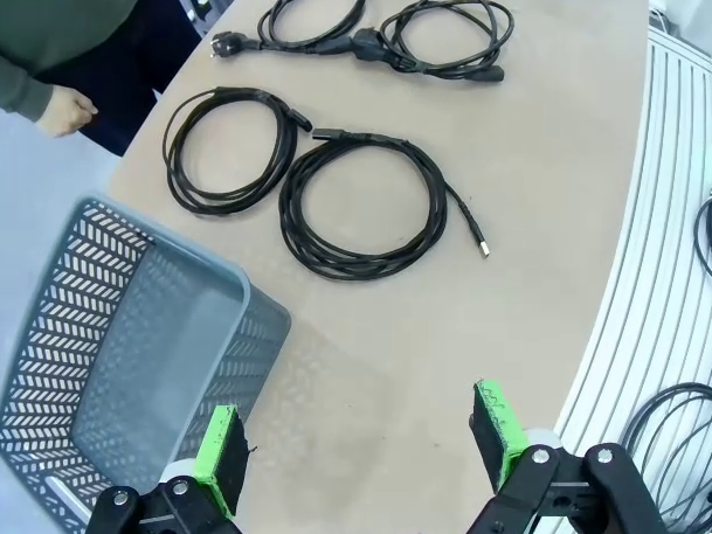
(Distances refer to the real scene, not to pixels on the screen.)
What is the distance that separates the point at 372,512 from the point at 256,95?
1.523 feet

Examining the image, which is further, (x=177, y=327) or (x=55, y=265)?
(x=177, y=327)

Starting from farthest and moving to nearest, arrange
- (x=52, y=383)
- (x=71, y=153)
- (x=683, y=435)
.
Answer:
(x=71, y=153), (x=683, y=435), (x=52, y=383)

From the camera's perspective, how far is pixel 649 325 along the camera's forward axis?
506 mm

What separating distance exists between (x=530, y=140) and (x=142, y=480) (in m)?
0.58

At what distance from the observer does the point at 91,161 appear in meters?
1.44

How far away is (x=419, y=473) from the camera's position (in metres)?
0.35

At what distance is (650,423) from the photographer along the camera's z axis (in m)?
0.46

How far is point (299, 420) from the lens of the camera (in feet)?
1.23

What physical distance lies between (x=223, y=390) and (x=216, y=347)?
0.393ft

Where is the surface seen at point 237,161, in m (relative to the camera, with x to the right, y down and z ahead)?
(-0.133, -0.119, 0.456)

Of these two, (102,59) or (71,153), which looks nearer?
(102,59)

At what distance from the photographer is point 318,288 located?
16.04 inches

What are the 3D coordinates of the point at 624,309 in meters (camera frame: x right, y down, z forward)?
(0.380, 0.057, 0.515)

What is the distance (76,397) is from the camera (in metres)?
0.42

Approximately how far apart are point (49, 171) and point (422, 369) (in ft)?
6.00

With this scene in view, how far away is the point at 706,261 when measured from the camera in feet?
1.69

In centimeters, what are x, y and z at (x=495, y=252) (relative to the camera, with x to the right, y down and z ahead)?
(13.7, -1.4, 40.3)

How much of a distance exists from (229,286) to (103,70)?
1.653 feet

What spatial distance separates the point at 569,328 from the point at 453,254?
5.50 inches

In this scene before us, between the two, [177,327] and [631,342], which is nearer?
[177,327]

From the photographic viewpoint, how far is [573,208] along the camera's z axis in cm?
40.9

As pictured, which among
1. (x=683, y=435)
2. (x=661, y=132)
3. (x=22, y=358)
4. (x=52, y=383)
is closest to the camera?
(x=22, y=358)
